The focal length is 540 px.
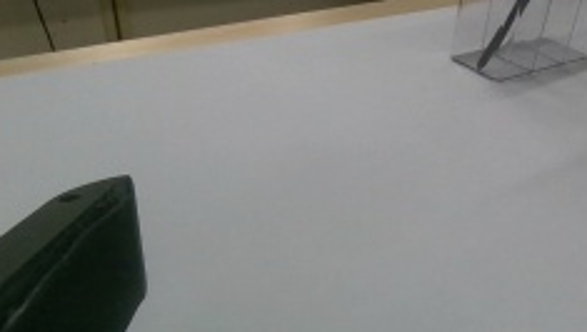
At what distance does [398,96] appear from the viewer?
1.309 ft

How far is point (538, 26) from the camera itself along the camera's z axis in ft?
1.359

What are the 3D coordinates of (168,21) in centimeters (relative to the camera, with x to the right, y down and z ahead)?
(-35.8, -42.2, 160.9)

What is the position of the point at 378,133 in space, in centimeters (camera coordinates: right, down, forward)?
(5.7, -2.1, 35.4)

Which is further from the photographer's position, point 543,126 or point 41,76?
point 41,76

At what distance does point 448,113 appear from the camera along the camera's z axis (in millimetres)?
378

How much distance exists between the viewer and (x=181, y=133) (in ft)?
1.151

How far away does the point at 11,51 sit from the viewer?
4.673 feet

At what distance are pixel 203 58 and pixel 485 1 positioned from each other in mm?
230

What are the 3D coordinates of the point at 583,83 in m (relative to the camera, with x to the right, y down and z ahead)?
(0.239, -0.068, 0.425)

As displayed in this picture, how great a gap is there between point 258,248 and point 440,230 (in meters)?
0.092

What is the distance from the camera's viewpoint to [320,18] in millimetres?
609

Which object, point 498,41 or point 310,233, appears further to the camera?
point 498,41

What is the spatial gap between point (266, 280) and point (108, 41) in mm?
1451

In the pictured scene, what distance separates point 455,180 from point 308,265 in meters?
0.111

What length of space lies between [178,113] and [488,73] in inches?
9.69

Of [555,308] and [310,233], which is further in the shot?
[310,233]

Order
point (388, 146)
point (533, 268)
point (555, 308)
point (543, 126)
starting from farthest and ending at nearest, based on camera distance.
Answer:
1. point (543, 126)
2. point (388, 146)
3. point (533, 268)
4. point (555, 308)

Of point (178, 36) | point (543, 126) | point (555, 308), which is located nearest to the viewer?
point (555, 308)

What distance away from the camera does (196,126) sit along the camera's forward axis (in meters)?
0.359

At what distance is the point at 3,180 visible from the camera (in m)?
0.307

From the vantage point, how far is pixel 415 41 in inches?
19.49

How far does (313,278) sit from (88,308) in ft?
0.580
